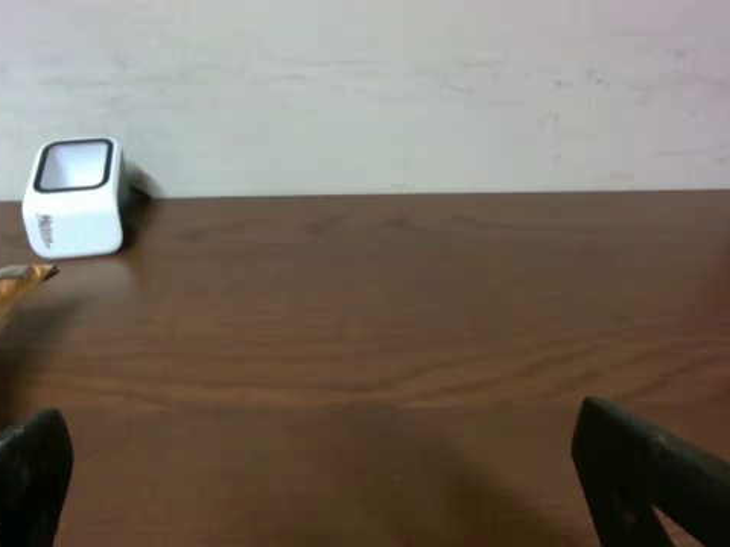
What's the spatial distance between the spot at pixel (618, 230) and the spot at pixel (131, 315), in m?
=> 0.496 m.
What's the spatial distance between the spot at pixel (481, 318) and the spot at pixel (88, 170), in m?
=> 0.399 m.
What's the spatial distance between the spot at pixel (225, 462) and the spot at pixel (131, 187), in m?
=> 0.423 m.
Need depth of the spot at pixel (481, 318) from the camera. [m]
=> 0.409 m.
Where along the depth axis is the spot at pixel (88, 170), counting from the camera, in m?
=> 0.467 m.
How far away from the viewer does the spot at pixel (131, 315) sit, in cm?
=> 39.2 cm.
